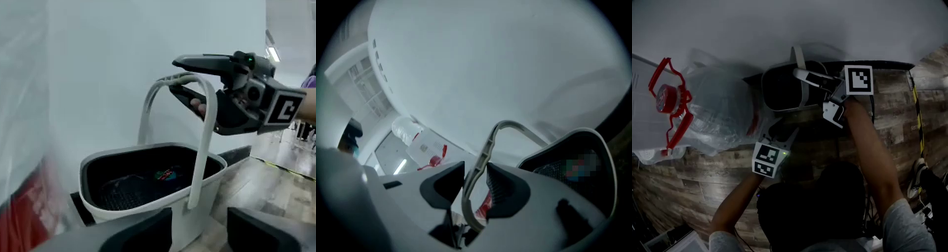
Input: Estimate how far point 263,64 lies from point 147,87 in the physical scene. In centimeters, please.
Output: 26 cm
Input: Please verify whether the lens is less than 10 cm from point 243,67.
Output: Nope
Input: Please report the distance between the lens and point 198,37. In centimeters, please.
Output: 36 cm
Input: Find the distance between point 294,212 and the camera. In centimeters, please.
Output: 20 cm
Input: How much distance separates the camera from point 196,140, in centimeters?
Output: 45 cm
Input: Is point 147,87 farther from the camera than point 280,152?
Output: Nope
